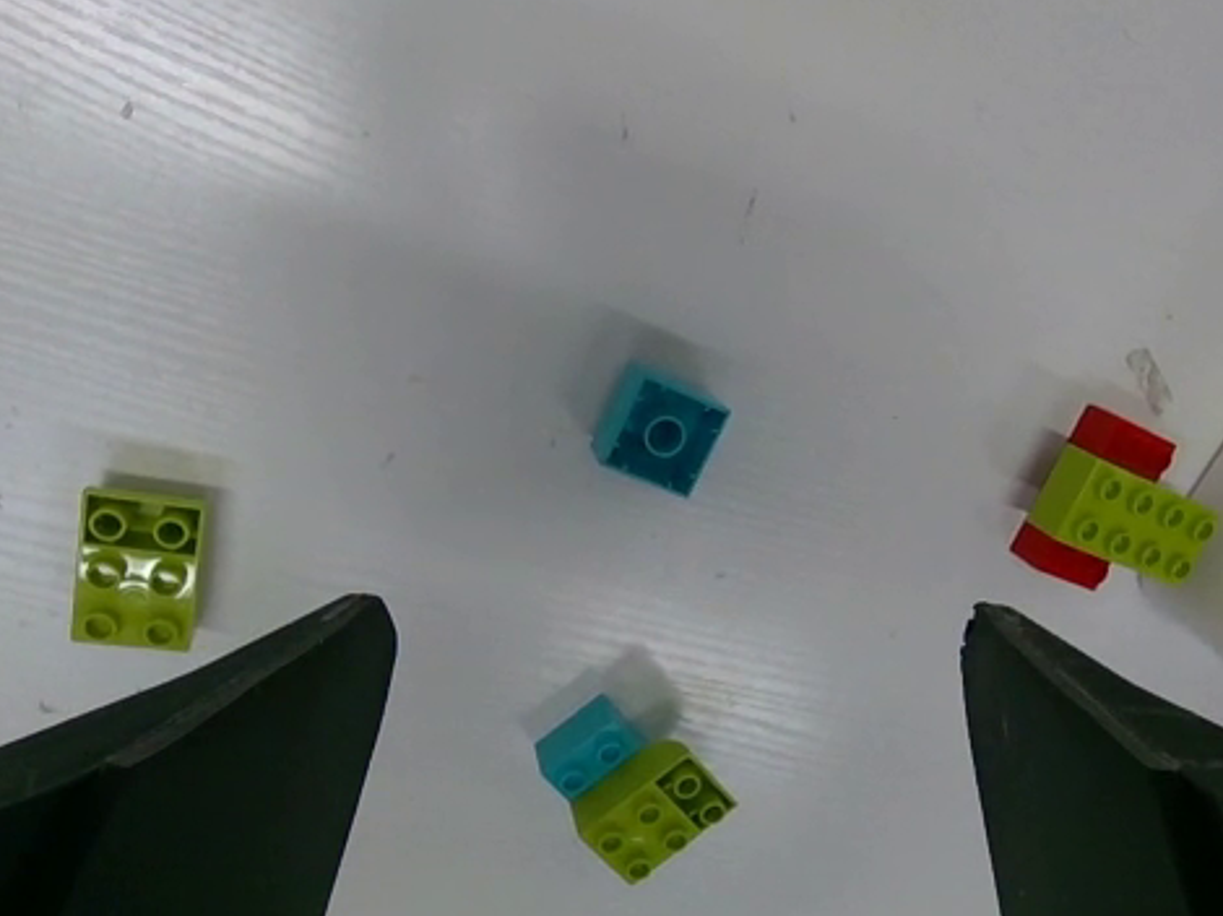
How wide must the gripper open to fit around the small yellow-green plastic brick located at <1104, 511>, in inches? 1.2 in.
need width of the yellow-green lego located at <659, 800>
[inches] 1.8 in.
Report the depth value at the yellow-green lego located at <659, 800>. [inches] 13.6 in.
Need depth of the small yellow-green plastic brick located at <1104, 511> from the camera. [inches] 14.0 in.
